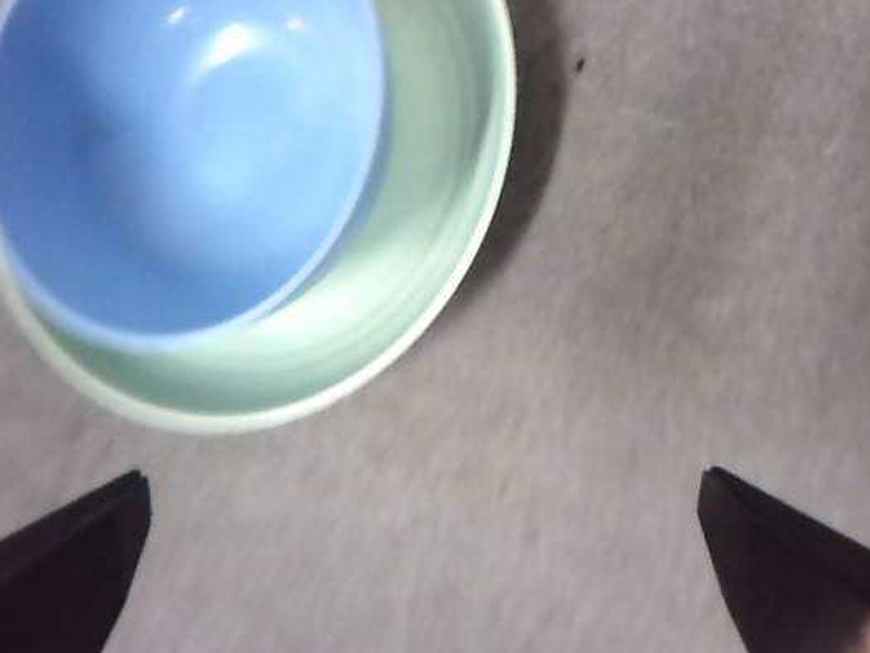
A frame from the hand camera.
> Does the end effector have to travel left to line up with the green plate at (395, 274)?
yes
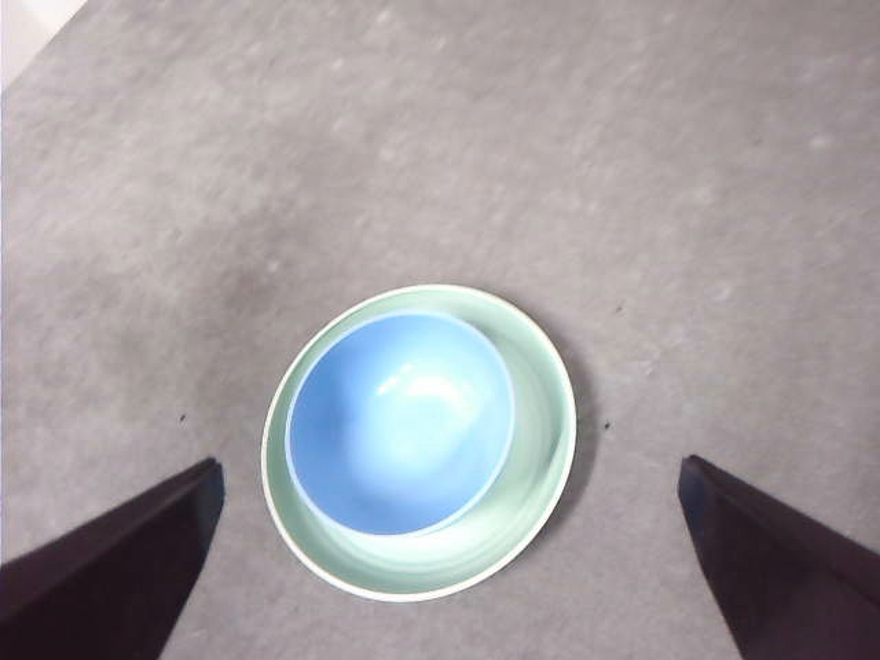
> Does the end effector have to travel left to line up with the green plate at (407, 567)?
yes
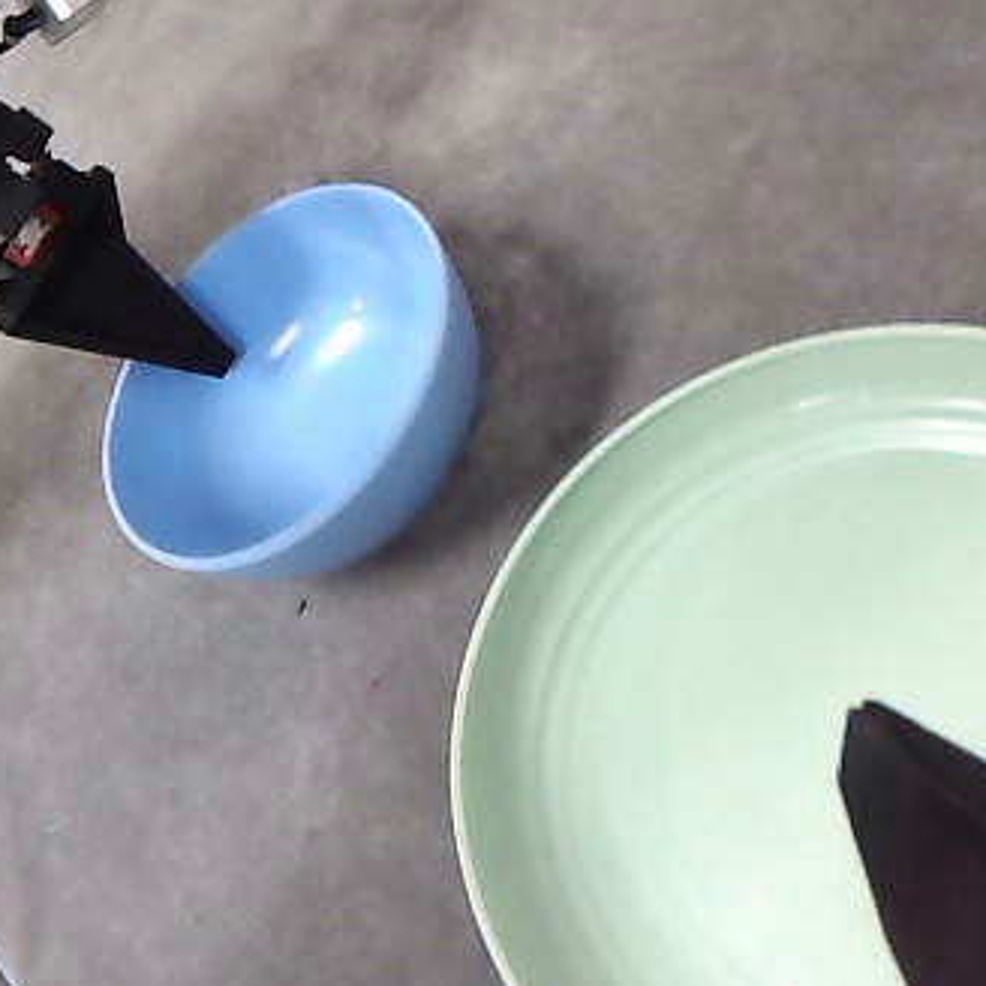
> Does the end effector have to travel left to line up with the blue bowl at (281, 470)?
yes
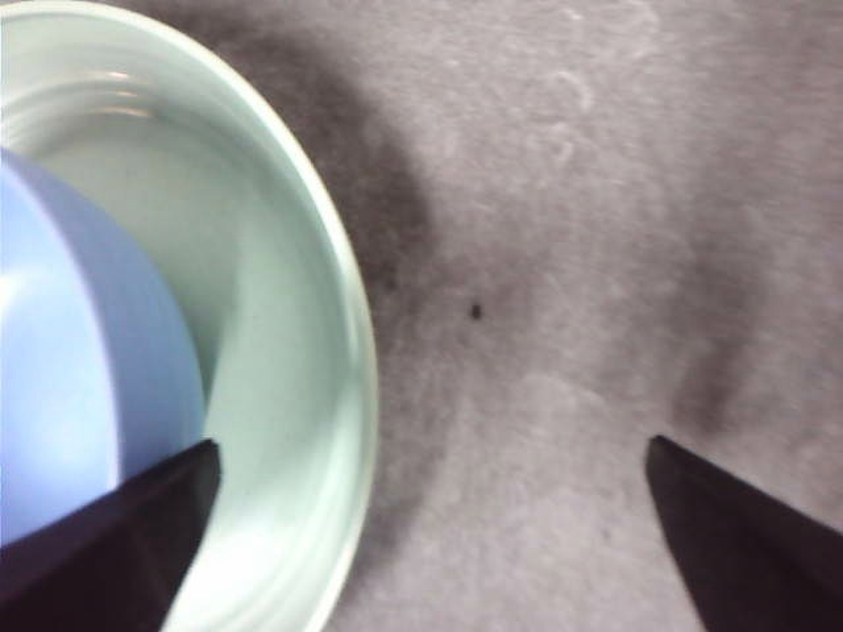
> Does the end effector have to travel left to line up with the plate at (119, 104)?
yes
